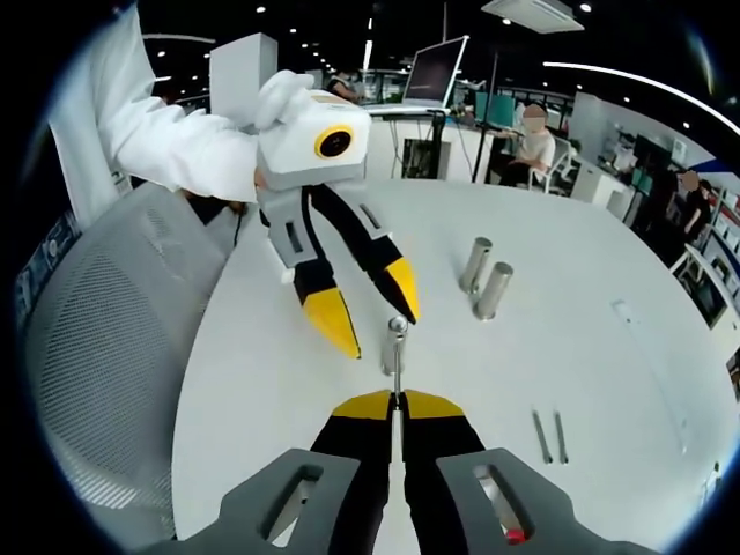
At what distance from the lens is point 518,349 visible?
0.704 ft

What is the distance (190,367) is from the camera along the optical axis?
0.579 ft

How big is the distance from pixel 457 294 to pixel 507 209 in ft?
1.029

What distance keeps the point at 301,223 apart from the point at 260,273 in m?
0.163

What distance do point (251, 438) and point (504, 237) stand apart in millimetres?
432

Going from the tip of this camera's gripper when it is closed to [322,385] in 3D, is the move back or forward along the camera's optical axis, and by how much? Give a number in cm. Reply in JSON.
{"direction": "forward", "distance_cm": 5.9}

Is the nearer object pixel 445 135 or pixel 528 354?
pixel 528 354

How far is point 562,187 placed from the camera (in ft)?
8.144

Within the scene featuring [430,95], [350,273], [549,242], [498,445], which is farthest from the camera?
[430,95]

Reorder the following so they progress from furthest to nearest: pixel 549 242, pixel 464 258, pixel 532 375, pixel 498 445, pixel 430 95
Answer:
pixel 430 95, pixel 549 242, pixel 464 258, pixel 532 375, pixel 498 445

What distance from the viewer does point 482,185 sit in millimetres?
564

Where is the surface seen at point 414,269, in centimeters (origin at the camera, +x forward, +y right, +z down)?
(29.8, 3.7, -1.6)

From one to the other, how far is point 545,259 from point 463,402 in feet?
0.942

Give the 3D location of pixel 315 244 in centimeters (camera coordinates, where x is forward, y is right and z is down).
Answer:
(15.7, -4.5, -2.6)

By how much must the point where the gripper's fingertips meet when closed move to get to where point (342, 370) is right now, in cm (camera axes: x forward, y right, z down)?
(7.1, -3.9, 1.2)

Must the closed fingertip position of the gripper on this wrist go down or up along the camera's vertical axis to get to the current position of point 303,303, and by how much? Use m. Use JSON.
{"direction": "up", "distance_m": 0.050}

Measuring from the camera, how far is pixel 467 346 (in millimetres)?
219

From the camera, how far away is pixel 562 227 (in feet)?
1.447

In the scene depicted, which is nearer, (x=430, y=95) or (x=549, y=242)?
(x=549, y=242)

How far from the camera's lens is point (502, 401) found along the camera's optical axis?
0.575ft

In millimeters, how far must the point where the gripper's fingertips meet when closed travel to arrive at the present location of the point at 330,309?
62

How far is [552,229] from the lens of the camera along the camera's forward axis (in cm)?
42.2

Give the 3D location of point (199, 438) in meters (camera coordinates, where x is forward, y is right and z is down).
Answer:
(0.129, -0.153, 0.129)

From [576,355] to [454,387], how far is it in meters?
0.157

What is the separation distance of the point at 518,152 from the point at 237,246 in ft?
7.266

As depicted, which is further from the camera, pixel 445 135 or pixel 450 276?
pixel 445 135

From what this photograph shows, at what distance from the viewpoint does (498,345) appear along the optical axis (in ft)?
0.720
